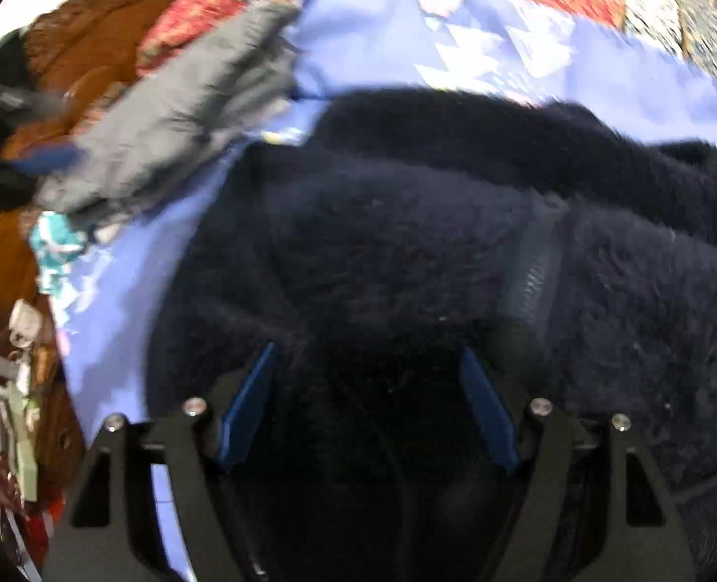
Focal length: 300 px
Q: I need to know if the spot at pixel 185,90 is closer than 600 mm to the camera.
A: Yes.
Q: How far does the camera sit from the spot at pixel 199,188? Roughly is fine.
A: 326 mm.
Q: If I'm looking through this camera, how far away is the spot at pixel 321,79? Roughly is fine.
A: 332 mm.
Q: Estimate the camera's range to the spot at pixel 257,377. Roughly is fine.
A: 92 mm.
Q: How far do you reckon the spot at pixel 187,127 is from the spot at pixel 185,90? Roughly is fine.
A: 50 mm.
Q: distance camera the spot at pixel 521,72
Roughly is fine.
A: 234 mm.
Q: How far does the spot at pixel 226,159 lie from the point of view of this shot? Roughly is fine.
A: 336 mm.
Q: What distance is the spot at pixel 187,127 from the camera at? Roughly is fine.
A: 294 mm.
